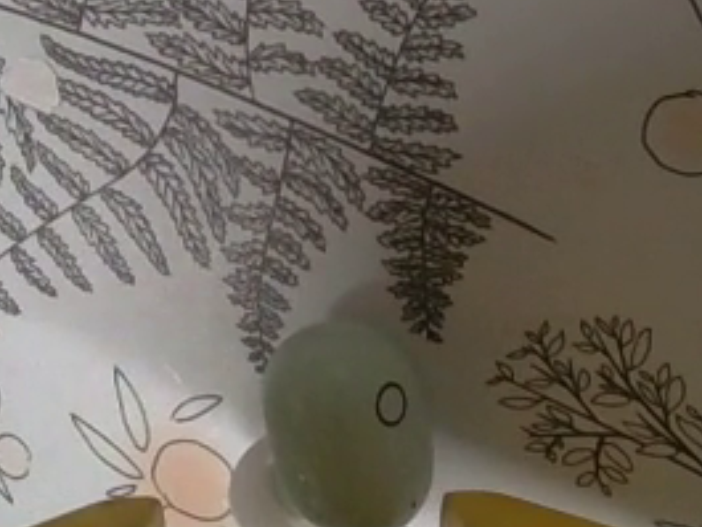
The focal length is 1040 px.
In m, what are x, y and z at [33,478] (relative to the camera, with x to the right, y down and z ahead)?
(-0.039, 0.026, 0.128)

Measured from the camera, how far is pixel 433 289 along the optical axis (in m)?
0.106

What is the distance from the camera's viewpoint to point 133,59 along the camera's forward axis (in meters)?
0.106

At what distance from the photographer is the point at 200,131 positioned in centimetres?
10.7

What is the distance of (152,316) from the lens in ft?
0.380

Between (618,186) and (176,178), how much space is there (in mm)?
45

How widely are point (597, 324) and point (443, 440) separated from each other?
0.82 inches

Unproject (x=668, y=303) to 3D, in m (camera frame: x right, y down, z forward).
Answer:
(0.030, 0.003, 0.100)

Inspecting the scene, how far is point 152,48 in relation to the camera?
0.345ft

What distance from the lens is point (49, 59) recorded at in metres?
0.109

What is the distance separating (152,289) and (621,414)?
0.166 ft

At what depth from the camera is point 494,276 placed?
104 millimetres

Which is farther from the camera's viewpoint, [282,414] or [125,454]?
[125,454]

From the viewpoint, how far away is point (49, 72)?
109mm

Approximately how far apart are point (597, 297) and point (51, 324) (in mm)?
61

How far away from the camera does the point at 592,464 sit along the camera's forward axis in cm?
10.8

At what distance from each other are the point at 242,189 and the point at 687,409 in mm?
49

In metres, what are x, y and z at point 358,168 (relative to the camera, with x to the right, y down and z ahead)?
(0.001, -0.010, 0.104)

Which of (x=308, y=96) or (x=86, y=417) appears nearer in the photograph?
(x=308, y=96)

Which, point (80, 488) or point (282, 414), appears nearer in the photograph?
point (282, 414)
